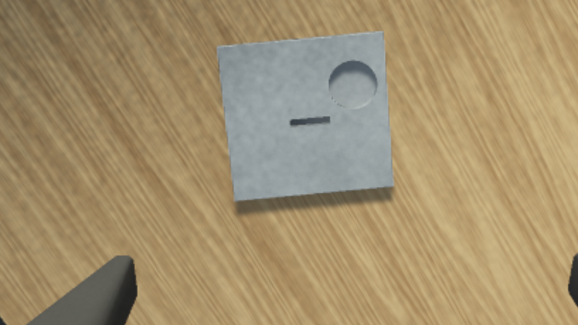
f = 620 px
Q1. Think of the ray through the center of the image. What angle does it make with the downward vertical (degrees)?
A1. 15

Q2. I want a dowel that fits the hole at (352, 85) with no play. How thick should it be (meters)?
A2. 0.029

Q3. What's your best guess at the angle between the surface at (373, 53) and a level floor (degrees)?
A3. 0

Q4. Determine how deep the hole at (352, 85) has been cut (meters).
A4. 0.007

